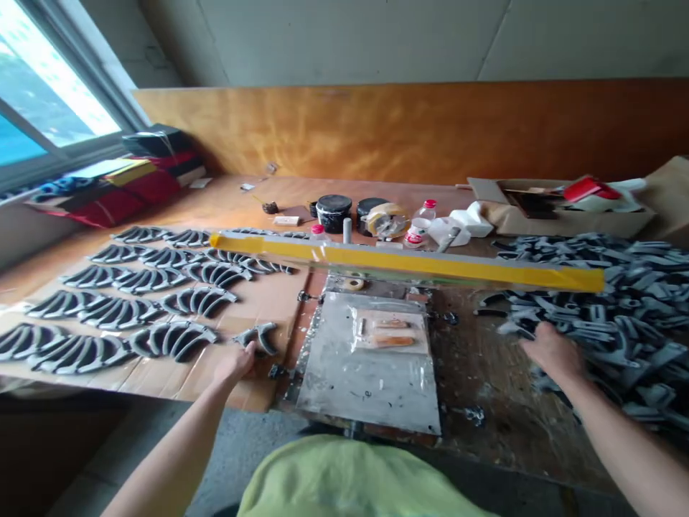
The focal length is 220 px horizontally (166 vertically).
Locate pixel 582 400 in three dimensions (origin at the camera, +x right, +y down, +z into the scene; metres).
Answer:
(0.330, 0.263, 0.338)

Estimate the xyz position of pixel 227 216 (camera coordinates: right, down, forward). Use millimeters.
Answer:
(-514, -246, 943)

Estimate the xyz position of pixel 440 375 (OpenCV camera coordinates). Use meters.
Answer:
(0.202, 0.329, 0.491)

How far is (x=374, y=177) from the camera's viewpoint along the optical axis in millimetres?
1153

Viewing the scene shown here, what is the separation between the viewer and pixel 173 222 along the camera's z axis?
2.882 ft

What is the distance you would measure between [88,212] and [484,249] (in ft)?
4.74

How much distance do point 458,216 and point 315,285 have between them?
62.1cm

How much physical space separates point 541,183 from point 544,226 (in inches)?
9.59

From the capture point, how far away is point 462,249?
0.80 metres

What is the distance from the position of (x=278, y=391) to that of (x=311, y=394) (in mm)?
108

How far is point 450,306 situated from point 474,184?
547 millimetres

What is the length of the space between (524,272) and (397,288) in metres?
0.49

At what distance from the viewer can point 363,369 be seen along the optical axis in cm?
43.8

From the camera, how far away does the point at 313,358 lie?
448mm

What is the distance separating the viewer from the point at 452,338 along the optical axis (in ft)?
1.81

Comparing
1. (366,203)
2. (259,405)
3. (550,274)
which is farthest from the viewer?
(366,203)

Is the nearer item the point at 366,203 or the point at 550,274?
the point at 550,274

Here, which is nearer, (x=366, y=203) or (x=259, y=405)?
(x=259, y=405)

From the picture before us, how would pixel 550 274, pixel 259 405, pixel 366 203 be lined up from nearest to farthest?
pixel 550 274, pixel 259 405, pixel 366 203

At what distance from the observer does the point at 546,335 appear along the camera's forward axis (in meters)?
0.43

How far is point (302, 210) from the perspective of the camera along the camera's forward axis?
3.250 feet

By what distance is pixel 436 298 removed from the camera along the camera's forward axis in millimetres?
648
